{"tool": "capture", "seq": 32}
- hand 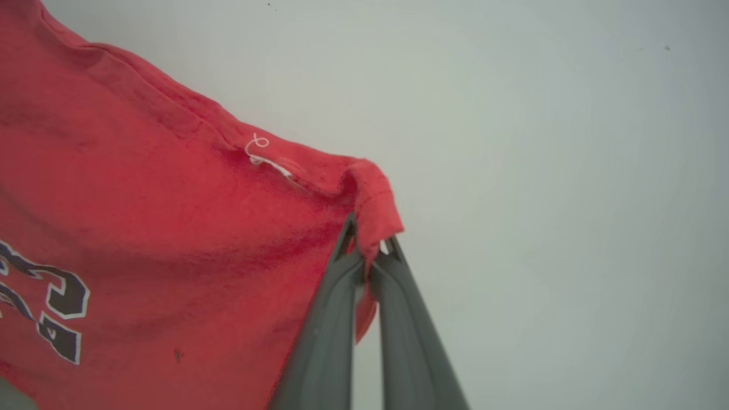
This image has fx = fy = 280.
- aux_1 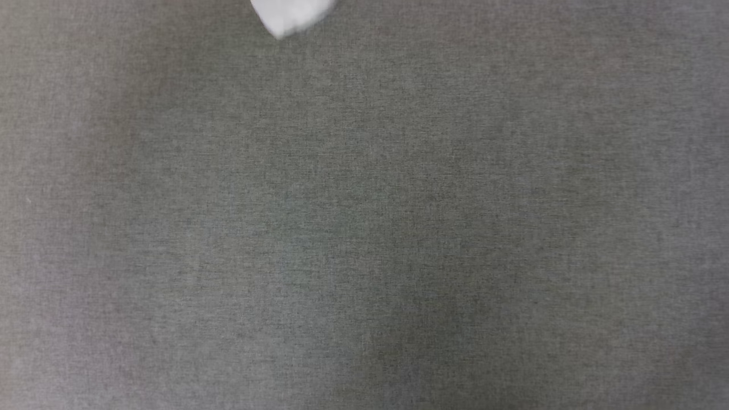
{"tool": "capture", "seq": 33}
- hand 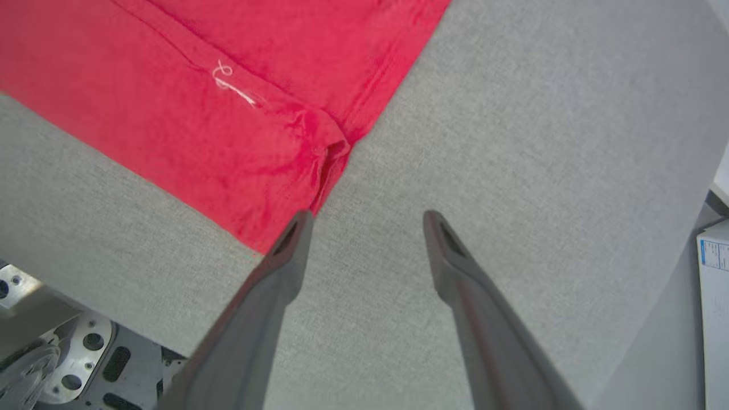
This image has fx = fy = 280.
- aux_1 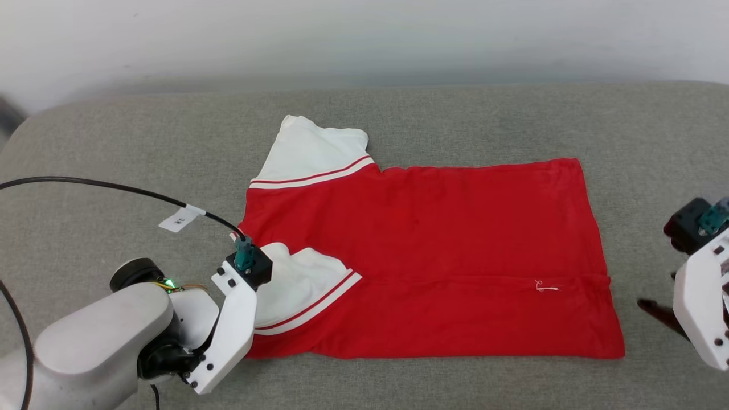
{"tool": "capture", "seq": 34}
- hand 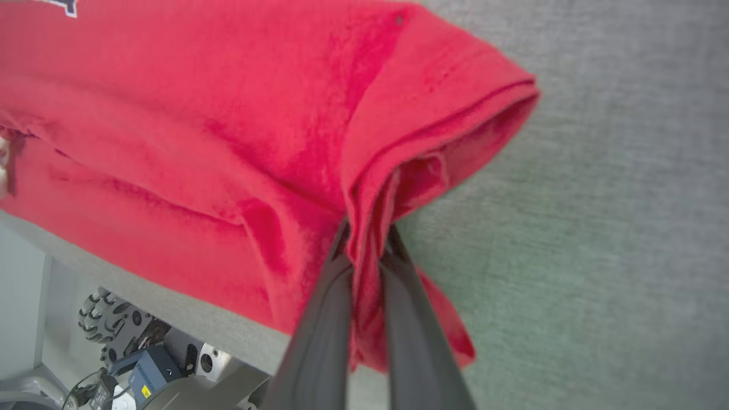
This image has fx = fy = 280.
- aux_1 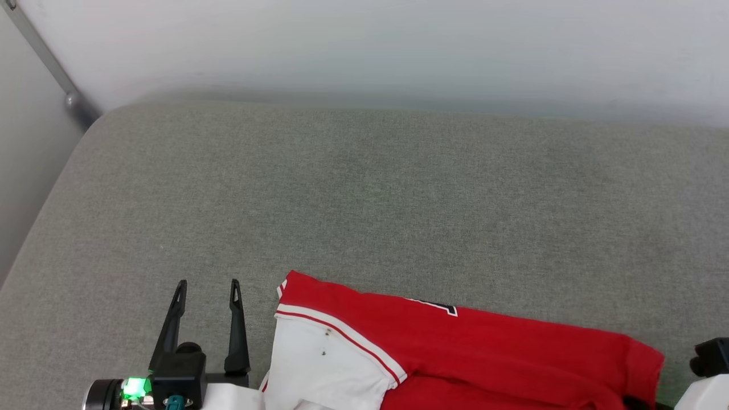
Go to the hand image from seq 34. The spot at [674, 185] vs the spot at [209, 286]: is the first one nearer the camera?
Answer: yes
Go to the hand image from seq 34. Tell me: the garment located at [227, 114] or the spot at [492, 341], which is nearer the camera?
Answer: Between the garment located at [227, 114] and the spot at [492, 341], the one that comes first in depth is the spot at [492, 341].
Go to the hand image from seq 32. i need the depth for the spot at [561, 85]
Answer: The spot at [561, 85] lies at roughly 21.4 cm from the camera.
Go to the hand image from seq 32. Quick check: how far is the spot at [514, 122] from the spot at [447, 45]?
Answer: A string stretched from the spot at [514, 122] to the spot at [447, 45] would measure 7.9 cm.
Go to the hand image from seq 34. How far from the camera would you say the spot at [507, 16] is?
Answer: The estimated depth of the spot at [507, 16] from the camera is 8.9 cm.
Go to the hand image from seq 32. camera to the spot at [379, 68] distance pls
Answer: In camera coordinates, the spot at [379, 68] has a depth of 21.0 cm.
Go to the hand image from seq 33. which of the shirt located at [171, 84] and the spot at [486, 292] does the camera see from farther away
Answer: Ranking the shirt located at [171, 84] and the spot at [486, 292] by depth, the farther comes out as the shirt located at [171, 84].
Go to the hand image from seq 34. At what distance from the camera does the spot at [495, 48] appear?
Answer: The spot at [495, 48] has a depth from the camera of 8.9 cm.
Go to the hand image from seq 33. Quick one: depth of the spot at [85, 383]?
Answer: The z-distance from the camera to the spot at [85, 383] is 37.1 cm.
